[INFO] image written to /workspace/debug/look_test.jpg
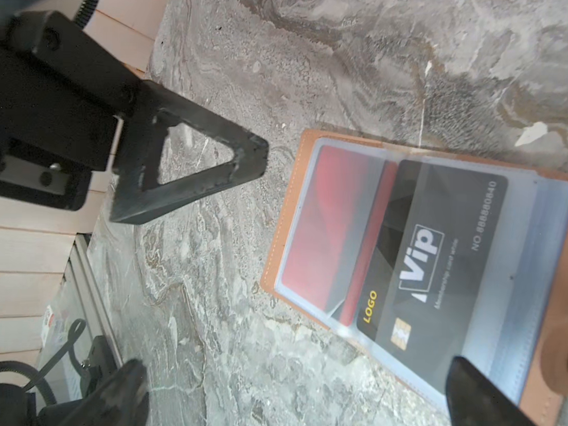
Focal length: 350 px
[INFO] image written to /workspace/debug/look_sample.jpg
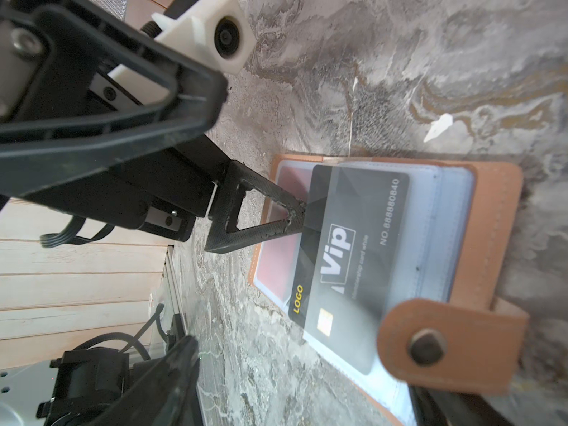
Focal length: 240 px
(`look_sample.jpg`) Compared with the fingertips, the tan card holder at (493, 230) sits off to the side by six centimetres to the right.
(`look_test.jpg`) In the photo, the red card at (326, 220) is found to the right of the gripper.
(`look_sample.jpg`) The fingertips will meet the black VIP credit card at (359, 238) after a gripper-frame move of three centimetres to the right, three centimetres up and three centimetres forward.
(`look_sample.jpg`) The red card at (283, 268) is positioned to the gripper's left.
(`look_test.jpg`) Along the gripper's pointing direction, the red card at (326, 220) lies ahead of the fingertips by eleven centimetres.
